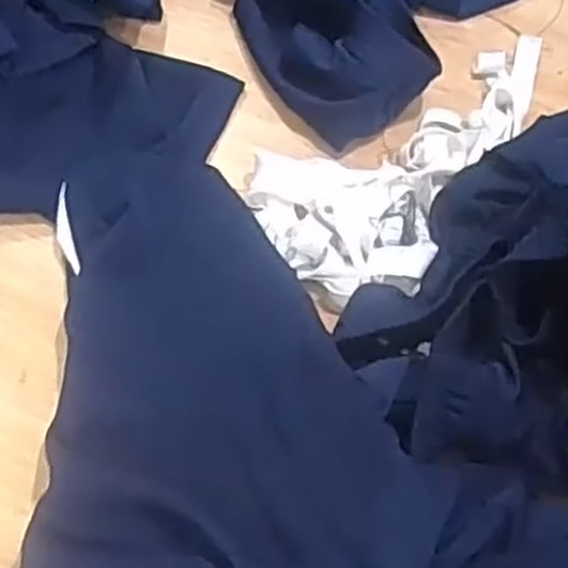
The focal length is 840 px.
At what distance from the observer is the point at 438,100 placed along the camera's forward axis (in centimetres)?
72.9

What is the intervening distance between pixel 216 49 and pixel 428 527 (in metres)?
0.469

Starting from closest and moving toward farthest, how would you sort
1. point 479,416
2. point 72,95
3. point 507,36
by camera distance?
1. point 479,416
2. point 72,95
3. point 507,36

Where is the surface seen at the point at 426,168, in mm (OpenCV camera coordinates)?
(109, -88, 637)

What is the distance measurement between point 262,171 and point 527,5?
0.346 meters

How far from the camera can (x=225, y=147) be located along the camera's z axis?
0.677m

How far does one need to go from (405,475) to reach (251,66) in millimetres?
410

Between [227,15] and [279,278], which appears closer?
[279,278]

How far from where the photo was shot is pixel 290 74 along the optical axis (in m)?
0.720

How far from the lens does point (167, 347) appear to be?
55.7cm

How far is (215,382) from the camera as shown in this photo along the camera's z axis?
1.771 feet

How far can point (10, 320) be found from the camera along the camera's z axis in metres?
0.592

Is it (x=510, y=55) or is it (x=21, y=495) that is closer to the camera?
(x=21, y=495)

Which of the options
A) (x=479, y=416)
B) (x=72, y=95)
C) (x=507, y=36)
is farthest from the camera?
(x=507, y=36)

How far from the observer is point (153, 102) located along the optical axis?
2.292ft

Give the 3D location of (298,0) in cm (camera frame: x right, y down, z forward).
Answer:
(1.3, -24.9, 73.1)

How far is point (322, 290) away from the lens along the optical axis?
1.961 feet

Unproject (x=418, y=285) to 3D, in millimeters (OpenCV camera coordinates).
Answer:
(96, 1, 597)

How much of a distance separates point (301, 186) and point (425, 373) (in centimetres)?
18.8

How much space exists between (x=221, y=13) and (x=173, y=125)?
0.501 ft

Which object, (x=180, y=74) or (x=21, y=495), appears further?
(x=180, y=74)

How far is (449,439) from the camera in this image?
0.512 m

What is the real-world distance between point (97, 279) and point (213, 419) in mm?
142
